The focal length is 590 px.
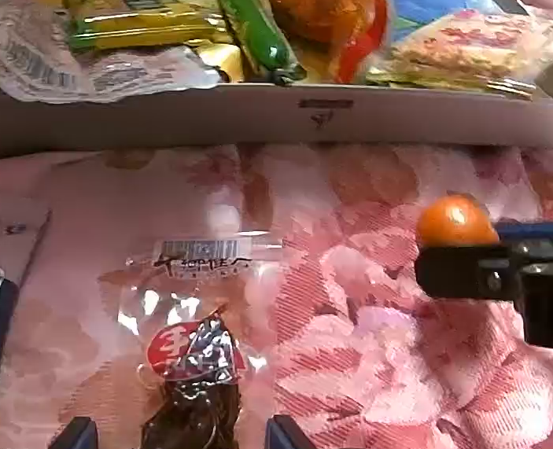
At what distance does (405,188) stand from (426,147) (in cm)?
3.1

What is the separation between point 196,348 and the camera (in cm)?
16.2

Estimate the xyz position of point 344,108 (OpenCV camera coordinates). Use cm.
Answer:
(2.9, -4.9, 24.1)

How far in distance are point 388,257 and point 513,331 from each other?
61mm

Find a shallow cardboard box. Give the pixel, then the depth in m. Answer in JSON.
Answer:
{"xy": [177, 126], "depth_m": 0.230}

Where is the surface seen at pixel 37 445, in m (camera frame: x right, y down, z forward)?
(-0.069, 0.064, 0.152)

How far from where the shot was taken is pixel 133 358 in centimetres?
17.7

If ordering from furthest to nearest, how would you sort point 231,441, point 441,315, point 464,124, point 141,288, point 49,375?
1. point 464,124
2. point 441,315
3. point 141,288
4. point 49,375
5. point 231,441

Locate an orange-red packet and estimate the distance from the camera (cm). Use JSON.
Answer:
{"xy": [334, 6], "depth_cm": 27.1}

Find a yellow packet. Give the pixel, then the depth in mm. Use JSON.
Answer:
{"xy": [138, 10], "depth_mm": 238}

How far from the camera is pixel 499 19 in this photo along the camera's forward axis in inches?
12.25

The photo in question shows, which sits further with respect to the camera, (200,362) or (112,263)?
(112,263)

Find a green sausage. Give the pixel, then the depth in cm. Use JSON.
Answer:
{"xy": [256, 19], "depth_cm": 25.2}

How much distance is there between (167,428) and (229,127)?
133 millimetres

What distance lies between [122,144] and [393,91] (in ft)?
0.373

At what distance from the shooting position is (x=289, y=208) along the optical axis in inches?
9.28

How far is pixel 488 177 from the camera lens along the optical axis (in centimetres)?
28.1

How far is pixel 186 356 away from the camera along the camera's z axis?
0.159m

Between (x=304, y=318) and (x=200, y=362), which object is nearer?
(x=200, y=362)

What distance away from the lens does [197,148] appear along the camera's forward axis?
0.797 ft

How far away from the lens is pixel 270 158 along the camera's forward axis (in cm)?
25.1
